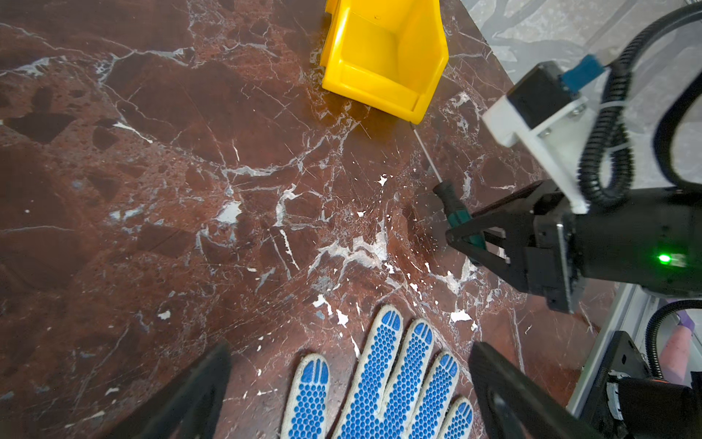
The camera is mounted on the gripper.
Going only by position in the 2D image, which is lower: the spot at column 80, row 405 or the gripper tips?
the spot at column 80, row 405
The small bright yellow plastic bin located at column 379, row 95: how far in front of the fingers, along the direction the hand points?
0.222 m
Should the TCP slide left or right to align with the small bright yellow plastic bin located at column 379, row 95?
right
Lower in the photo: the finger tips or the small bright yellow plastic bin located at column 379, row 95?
the finger tips
